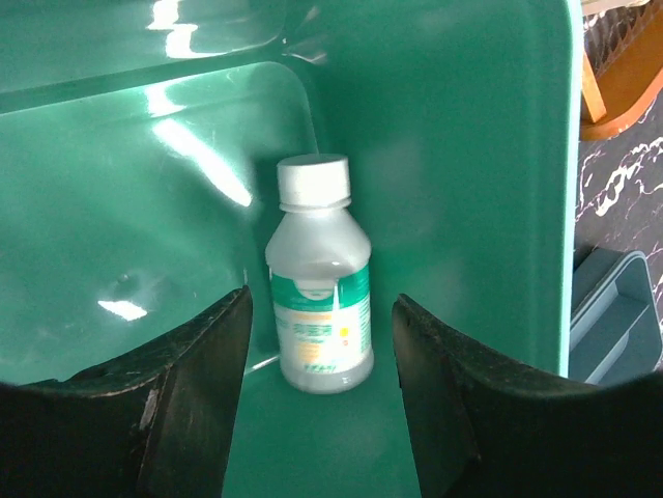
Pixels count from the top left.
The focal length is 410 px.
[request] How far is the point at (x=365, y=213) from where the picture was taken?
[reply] ~17.8 cm
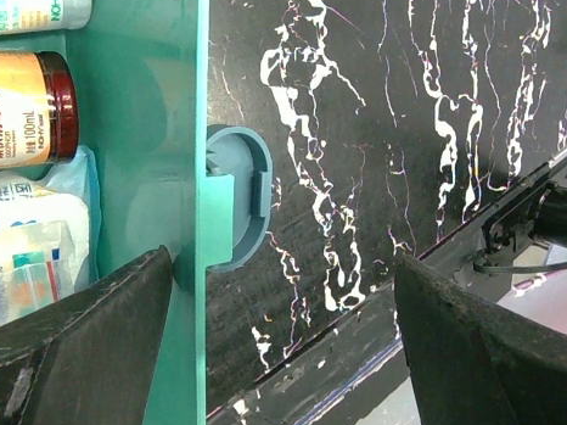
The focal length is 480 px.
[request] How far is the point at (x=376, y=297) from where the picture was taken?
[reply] ~40.8 cm
